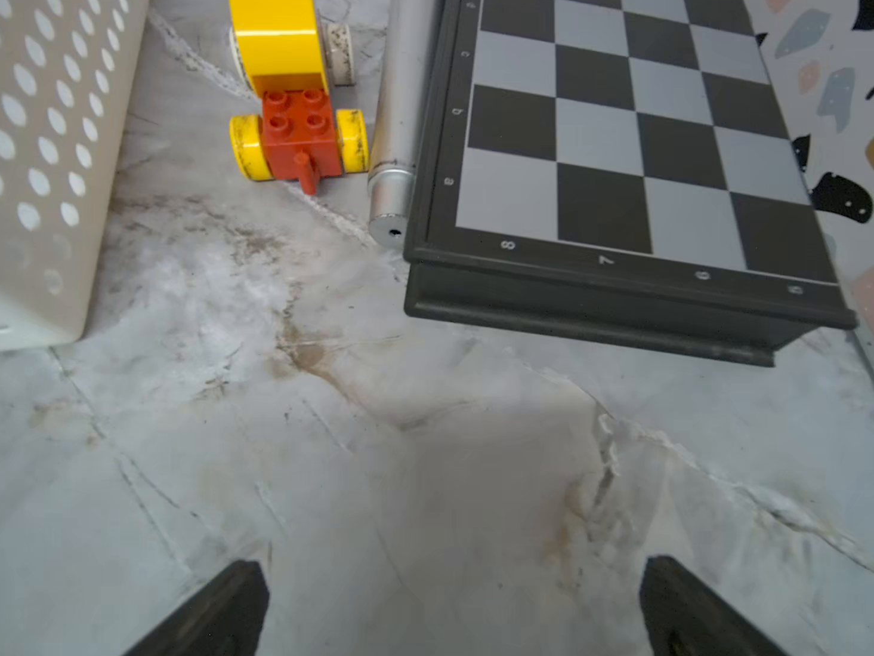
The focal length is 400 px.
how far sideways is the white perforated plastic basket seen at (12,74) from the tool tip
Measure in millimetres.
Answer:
158 mm left
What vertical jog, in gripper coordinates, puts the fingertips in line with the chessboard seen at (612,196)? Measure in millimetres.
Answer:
66 mm up
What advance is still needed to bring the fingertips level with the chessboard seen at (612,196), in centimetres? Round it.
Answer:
12 cm
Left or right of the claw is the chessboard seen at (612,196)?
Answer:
right
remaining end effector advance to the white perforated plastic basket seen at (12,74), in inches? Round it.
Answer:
4 in
